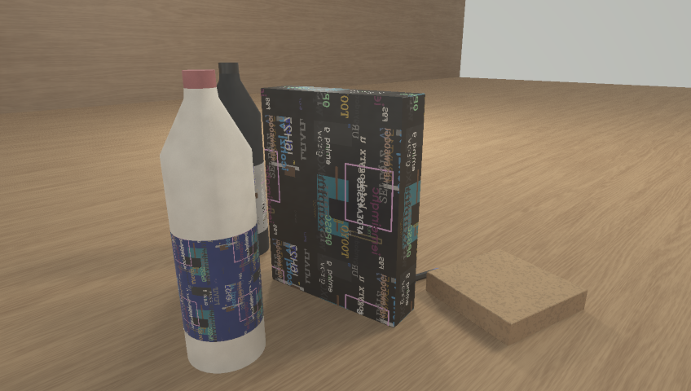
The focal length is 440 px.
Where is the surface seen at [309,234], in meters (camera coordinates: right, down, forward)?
(-0.049, 0.052, 0.590)

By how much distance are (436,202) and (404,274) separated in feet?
1.572

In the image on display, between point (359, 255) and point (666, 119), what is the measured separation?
228.3 centimetres

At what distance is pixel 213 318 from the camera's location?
448mm

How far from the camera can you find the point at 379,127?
48.1 cm

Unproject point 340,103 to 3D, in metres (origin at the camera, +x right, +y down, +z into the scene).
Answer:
(-0.006, -0.105, 0.504)

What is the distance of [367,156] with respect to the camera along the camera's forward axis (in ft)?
1.641

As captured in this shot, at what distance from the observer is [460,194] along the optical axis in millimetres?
1048

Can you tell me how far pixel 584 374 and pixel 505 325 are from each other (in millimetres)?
90

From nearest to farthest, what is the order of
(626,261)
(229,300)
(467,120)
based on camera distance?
(229,300), (626,261), (467,120)

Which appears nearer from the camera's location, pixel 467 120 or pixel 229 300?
pixel 229 300

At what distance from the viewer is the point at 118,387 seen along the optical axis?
1.478 ft

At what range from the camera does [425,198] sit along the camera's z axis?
1.020 metres

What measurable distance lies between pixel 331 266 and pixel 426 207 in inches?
17.11

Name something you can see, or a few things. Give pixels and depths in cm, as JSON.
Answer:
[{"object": "box", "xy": [345, 195], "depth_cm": 53.5}, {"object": "bottle", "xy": [213, 230], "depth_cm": 41.9}]

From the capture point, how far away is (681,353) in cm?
49.8

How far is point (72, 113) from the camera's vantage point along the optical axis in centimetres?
241.6

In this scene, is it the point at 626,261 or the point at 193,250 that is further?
the point at 626,261
